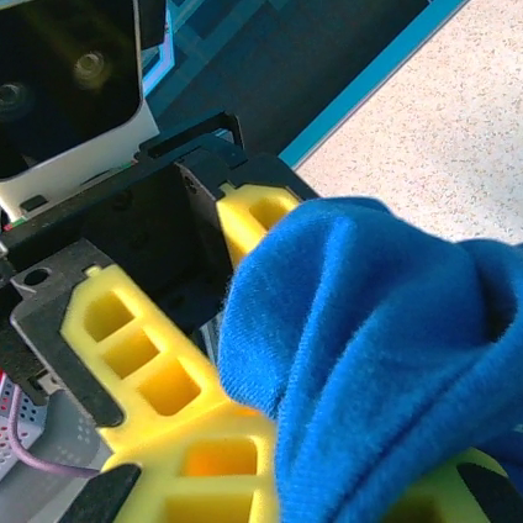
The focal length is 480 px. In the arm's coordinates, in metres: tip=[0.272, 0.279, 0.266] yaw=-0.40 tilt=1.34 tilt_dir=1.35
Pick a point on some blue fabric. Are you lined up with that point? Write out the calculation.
Blue fabric: at (364, 322)
Where the gripper would land, going straight down: below the image
Error right in the image ≈ 0.028 m
Error up in the image ≈ -0.005 m (measured in the arm's xy plane; from this camera angle, the point appears above the landing spot)
Image right, in the arm's axes = (cos(yaw), sin(yaw)) = (cos(-0.40), sin(-0.40)) = (0.921, -0.389)
Image up, in the arm's axes = (-sin(yaw), cos(yaw)) = (0.389, 0.921)
Move = error right × image right + error up × image up = 0.028 × (0.921, -0.389) + (-0.005) × (0.389, 0.921) = (0.024, -0.015) m
New position = tip + move = (0.272, 0.279) + (0.024, -0.015) = (0.296, 0.264) m
Distance to move = √(0.024² + (-0.015)²) = 0.028 m
Lined up (within 0.02 m)? 0.028 ≥ 0.02, so no
